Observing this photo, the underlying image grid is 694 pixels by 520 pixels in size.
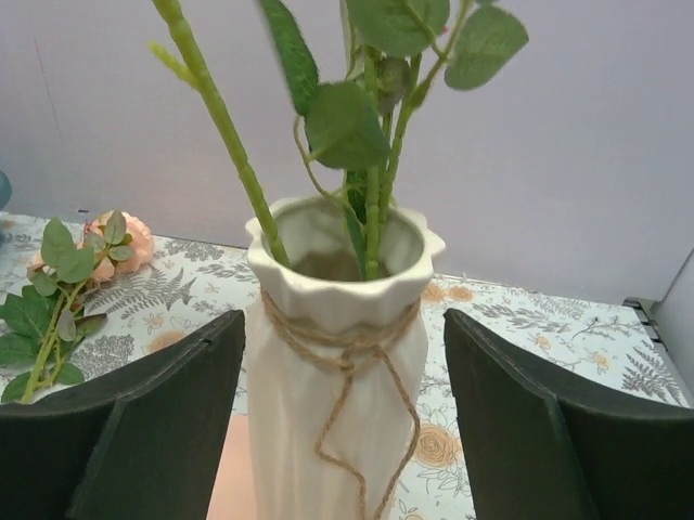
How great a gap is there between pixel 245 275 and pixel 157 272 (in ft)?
0.342

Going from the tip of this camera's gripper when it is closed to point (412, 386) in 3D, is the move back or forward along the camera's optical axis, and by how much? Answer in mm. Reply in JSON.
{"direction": "forward", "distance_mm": 32}

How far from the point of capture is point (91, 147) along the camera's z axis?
1.784 feet

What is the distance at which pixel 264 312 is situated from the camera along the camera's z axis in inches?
6.06

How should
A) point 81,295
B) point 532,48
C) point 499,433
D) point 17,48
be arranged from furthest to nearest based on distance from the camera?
point 17,48, point 81,295, point 532,48, point 499,433

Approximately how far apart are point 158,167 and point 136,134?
0.046m

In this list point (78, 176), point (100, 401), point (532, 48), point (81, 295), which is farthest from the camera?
point (78, 176)

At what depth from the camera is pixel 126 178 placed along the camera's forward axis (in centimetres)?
56.1

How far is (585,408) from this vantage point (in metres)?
0.064

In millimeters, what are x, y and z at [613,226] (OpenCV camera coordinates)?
(312, -45, 495)

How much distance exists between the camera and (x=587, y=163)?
1.513 feet

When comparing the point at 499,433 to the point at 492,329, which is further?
the point at 492,329

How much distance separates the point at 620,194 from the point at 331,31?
1.191 ft

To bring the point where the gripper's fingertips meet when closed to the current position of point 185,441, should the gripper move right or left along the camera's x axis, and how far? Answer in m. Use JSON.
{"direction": "left", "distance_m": 0.035}

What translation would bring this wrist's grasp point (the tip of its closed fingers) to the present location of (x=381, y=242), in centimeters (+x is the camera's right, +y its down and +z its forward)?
(1.5, -2.8, 2.2)

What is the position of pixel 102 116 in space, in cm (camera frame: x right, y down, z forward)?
(-30.2, -18.3, 51.9)

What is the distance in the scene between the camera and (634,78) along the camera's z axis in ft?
1.346

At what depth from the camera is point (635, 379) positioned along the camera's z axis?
1.394ft

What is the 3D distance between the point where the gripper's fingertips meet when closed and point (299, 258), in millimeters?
32

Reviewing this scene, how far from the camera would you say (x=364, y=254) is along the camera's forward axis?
170mm

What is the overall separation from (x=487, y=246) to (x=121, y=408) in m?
0.517

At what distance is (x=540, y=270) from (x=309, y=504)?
1.488 feet

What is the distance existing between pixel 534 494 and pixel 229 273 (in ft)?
1.560

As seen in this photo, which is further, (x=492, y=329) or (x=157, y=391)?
(x=492, y=329)

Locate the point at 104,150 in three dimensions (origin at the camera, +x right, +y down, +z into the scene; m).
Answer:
(-0.312, -0.148, 0.543)

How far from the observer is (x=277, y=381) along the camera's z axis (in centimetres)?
15.8

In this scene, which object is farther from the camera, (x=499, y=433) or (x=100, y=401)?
(x=499, y=433)
